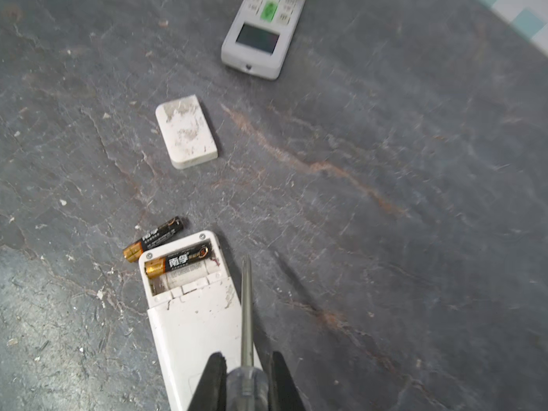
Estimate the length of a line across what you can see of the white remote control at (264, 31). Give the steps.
Real size ≈ 5.5 cm
Opposite edges: (233, 21), (290, 40)
Apparent size = √((290 − 233)² + (40 − 21)²) = 60 px
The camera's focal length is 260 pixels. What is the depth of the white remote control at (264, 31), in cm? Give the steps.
Depth = focal length × real size / apparent size = 260 × 5.5 / 60 = 23.8 cm
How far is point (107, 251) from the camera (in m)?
0.185
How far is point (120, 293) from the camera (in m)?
0.177
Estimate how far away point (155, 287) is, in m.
0.171
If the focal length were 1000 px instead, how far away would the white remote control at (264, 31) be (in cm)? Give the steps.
Depth = focal length × real size / apparent size = 1000 × 5.5 / 60 = 91.7 cm
